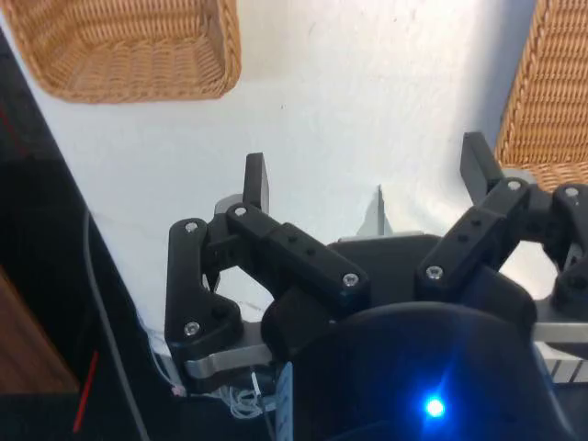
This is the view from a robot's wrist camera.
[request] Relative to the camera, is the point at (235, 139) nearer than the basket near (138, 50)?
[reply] Nope
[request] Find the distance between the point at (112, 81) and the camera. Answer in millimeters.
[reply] The estimated depth of the point at (112, 81) from the camera is 542 millimetres.
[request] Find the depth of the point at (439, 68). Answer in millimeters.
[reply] The point at (439, 68) is at a depth of 583 millimetres.
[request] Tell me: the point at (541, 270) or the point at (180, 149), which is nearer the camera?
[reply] Between the point at (180, 149) and the point at (541, 270), the nearer to the camera turns out to be the point at (180, 149).
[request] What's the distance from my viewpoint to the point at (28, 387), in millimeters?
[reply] Relative to the camera, the point at (28, 387) sits at a depth of 1182 millimetres.
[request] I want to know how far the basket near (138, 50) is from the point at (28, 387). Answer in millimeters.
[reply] The real-world distance between the basket near (138, 50) and the point at (28, 387) is approximately 902 millimetres.
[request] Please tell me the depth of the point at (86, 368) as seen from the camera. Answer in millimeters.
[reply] The distance between the lens and the point at (86, 368) is 1346 millimetres.
